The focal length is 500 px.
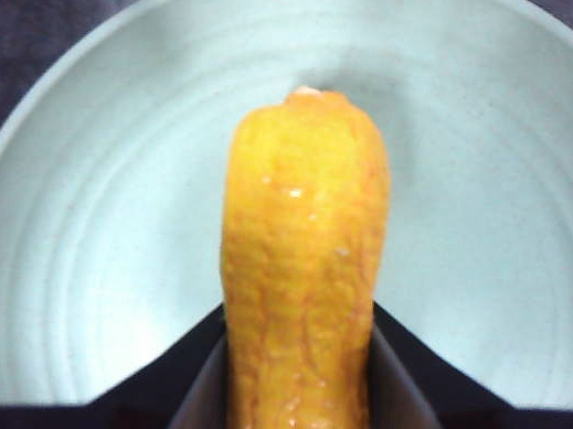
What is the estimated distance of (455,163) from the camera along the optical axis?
14.3 centimetres

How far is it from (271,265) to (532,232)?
0.288 feet

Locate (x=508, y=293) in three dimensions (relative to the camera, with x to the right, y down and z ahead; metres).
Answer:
(0.065, 0.023, 0.145)

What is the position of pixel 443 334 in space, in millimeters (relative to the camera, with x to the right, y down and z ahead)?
(47, 36, 148)

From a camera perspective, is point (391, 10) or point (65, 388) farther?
point (65, 388)

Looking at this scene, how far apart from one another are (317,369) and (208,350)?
2.2 centimetres

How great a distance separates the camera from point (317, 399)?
9.5cm

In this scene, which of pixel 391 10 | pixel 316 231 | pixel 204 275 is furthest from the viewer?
pixel 204 275

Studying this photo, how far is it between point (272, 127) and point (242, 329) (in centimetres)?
4.1

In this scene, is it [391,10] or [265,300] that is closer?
[265,300]

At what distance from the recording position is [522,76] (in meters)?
0.129

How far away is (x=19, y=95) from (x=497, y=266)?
0.497 ft

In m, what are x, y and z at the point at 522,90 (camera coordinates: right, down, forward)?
(0.063, -0.033, 0.131)

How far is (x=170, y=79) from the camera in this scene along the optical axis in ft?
0.448

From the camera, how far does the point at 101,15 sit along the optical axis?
0.493 feet

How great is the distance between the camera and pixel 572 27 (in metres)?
0.146

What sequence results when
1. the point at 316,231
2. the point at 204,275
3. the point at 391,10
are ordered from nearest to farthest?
the point at 316,231 → the point at 391,10 → the point at 204,275

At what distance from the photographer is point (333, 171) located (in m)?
0.096

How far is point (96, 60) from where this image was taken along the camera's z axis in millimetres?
127

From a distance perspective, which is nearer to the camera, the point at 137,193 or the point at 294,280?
the point at 294,280

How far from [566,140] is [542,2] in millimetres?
45

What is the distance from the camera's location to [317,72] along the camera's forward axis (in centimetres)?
14.0

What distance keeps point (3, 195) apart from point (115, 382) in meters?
0.063
